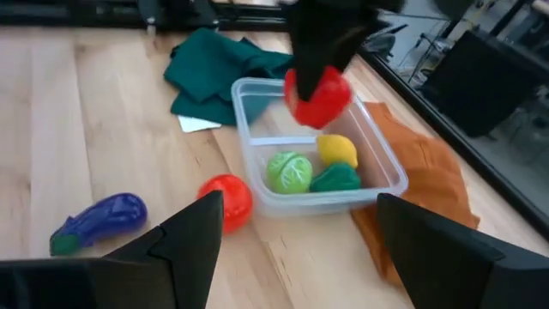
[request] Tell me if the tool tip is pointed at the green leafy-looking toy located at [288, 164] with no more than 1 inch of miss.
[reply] no
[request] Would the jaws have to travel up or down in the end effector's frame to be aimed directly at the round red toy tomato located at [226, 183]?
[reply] down
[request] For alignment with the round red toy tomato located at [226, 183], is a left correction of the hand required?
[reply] yes
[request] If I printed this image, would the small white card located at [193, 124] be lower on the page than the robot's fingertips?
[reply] no
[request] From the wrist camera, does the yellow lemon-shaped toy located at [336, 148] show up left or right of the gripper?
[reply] right
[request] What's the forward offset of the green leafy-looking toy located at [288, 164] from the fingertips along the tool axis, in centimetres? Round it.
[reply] 18 centimetres
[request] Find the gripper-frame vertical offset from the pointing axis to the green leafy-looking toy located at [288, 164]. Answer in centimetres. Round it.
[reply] down: 6 centimetres
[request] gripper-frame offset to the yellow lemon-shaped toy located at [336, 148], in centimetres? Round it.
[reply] right: 7 centimetres; down: 5 centimetres; forward: 22 centimetres
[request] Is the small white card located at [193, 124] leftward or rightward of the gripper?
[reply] left
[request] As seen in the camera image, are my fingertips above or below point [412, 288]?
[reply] above
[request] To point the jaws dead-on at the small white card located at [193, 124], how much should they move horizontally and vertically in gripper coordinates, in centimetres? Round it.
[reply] left: 11 centimetres; down: 3 centimetres
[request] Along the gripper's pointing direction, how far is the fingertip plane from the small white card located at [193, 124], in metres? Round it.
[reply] 0.25 metres
